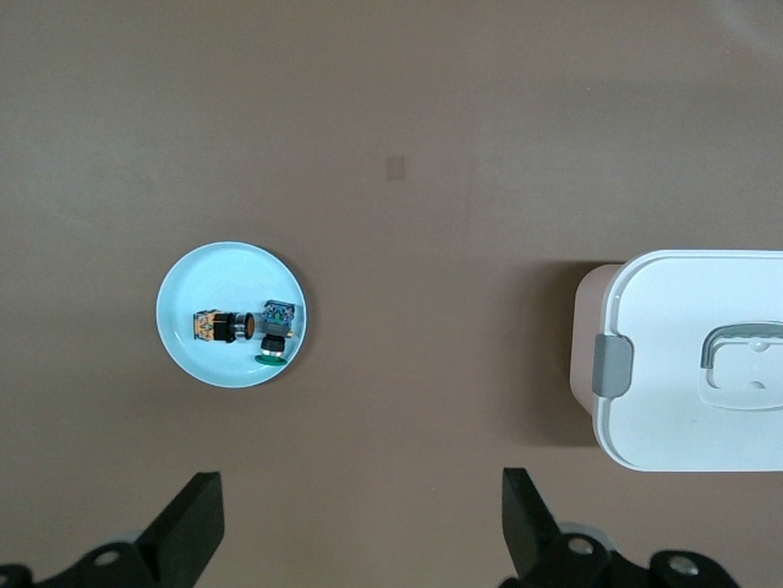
[request] fingertips to the white lidded box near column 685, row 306, forward component along the approach axis only? [metres] Just the number.
[reply] 0.316
[request] left or right of the jaws: the white lidded box
[reply] right
